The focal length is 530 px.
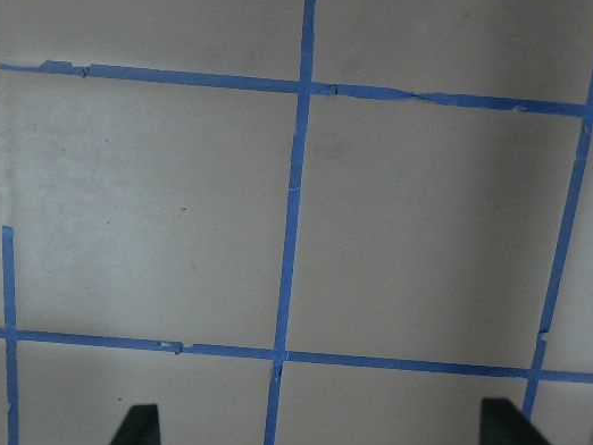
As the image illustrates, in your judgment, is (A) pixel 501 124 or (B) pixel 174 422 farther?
(B) pixel 174 422

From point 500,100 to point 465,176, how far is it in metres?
0.068

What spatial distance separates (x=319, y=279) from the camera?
474mm

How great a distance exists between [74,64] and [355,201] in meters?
0.259

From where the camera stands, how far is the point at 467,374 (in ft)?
1.638

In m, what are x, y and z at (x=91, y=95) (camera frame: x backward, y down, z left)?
(-0.432, -0.105, 0.170)

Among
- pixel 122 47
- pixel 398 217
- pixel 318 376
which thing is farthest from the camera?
pixel 318 376

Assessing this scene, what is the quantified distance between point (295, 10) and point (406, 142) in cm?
14.0

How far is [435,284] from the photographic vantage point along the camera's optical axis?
478 millimetres

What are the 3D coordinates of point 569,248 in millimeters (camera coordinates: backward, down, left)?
(-474, 23, -241)

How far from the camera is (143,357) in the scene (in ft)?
1.593

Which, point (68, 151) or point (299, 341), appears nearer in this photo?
point (68, 151)

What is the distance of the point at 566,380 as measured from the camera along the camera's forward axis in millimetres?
504

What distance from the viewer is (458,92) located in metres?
0.441

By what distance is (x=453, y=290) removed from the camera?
480mm

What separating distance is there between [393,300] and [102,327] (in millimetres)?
266

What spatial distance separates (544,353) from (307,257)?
24.0cm

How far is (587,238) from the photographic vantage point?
0.473 metres

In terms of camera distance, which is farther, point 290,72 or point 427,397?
point 427,397

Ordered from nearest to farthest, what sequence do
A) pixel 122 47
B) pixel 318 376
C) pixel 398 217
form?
pixel 122 47 → pixel 398 217 → pixel 318 376

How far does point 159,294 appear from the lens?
18.60 inches

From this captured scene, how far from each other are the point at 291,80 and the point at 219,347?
0.248 m

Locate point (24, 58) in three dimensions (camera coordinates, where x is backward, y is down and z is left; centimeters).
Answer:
(-42.3, -13.4, 22.2)
